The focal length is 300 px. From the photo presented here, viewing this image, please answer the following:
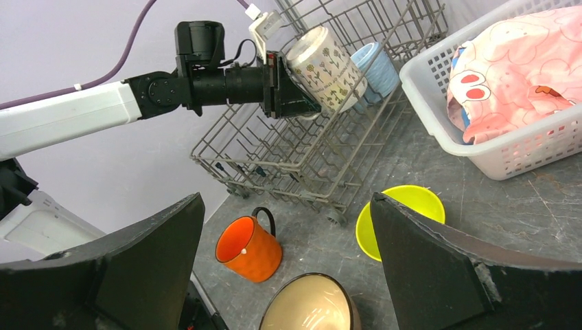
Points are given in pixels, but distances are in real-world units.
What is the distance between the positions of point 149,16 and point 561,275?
849 millimetres

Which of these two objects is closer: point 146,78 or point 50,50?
point 146,78

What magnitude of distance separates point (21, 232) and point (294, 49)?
45.1 centimetres

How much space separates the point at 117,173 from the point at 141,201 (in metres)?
0.091

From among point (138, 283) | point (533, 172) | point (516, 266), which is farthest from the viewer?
point (533, 172)

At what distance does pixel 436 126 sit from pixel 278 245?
32.1 cm

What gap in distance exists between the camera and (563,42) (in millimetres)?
369

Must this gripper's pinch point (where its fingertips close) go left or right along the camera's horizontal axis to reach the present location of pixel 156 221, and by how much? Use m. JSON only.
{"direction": "left", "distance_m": 0.045}

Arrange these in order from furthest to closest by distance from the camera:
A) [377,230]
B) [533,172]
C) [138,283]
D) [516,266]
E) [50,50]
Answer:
1. [50,50]
2. [533,172]
3. [377,230]
4. [138,283]
5. [516,266]

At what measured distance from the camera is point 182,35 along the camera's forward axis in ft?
1.356

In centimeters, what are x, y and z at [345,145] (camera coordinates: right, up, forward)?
(11.8, 4.3, 62.8)

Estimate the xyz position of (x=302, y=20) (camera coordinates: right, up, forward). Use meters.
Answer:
(0.037, 0.422, 0.857)

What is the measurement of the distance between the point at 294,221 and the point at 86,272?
517 mm

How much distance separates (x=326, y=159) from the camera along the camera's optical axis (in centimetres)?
64.5

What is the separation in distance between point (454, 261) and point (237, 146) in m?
0.801

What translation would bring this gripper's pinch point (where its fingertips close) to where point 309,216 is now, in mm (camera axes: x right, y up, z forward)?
(39, -77, 405)

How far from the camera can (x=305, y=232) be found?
53.1cm

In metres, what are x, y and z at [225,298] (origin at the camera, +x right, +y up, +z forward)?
(-0.118, -0.243, 0.545)

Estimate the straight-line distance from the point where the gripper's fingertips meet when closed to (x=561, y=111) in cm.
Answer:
29.5

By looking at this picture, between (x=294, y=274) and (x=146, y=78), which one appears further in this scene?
(x=294, y=274)

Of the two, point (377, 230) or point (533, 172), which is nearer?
point (377, 230)

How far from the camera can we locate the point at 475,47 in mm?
423

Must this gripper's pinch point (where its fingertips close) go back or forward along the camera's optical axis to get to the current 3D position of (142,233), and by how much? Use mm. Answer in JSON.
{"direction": "back", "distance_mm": 57}

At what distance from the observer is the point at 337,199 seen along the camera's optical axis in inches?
21.22

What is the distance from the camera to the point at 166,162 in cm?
78.5

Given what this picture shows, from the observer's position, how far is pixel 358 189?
1.712 ft

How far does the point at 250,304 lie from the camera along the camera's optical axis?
494 mm
